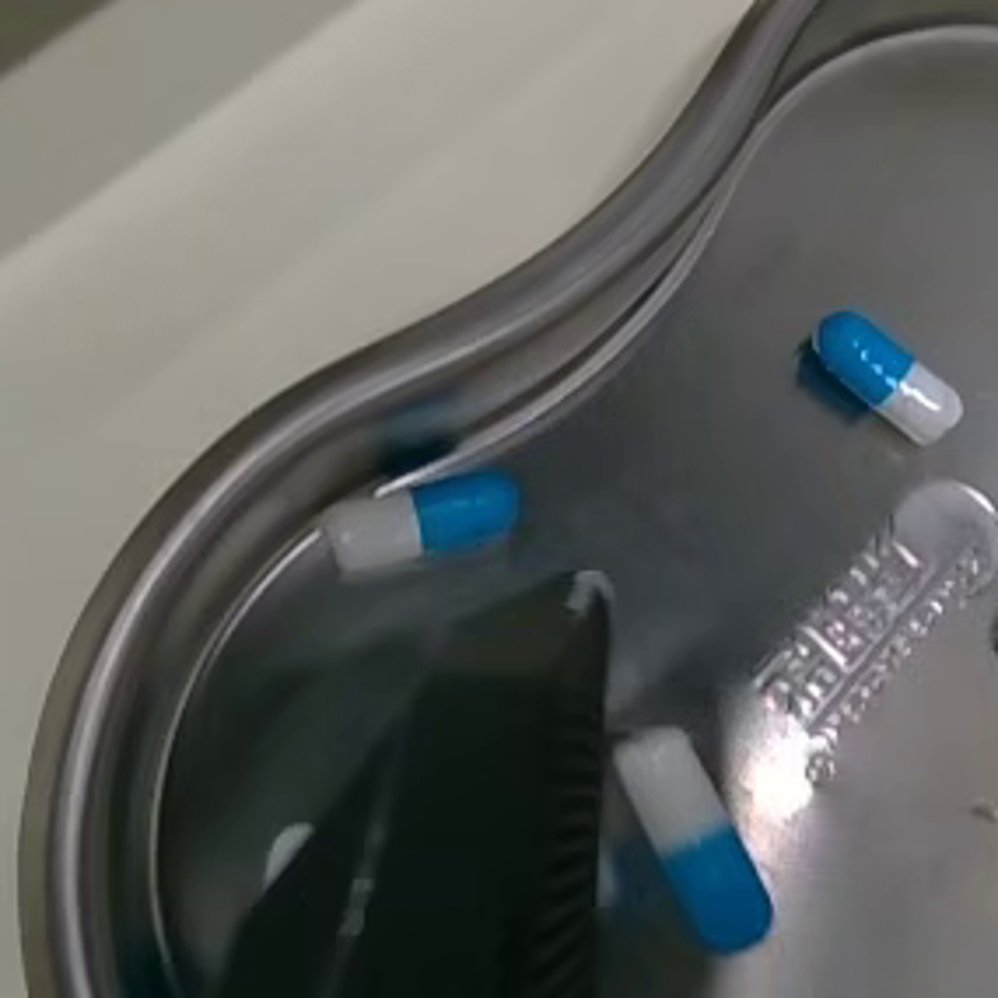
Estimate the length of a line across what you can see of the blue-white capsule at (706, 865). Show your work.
Real size: about 2.4 cm
Opposite edges: (641, 734), (747, 947)
Apparent size = sqrt((747 - 641)^2 + (947 - 734)^2) = 238 px
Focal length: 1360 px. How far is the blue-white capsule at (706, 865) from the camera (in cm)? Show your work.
Distance from the camera = focal length * real size / apparent size = 1360 * 2.4 / 238 = 13.7 cm
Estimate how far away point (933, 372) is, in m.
0.164
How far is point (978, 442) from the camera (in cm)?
16.5
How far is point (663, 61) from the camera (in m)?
0.163
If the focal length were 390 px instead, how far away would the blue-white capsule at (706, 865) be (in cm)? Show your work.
Distance from the camera = focal length * real size / apparent size = 390 * 2.4 / 238 = 3.9 cm
